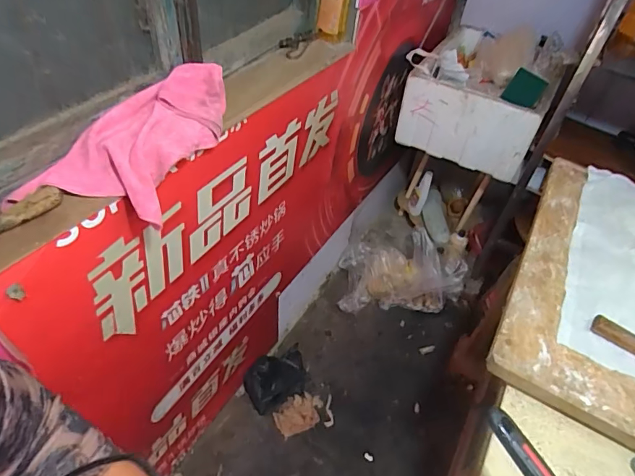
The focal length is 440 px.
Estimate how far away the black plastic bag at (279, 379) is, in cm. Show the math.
Edges: (245, 392), (303, 362)
True size ≈ 21.5 cm
Apparent size = sqrt((303 - 245)^2 + (392 - 362)^2) = 65 px
Distance from the camera = focal length * true size / apparent size = 440 * 21.5 / 65 = 145.5 cm
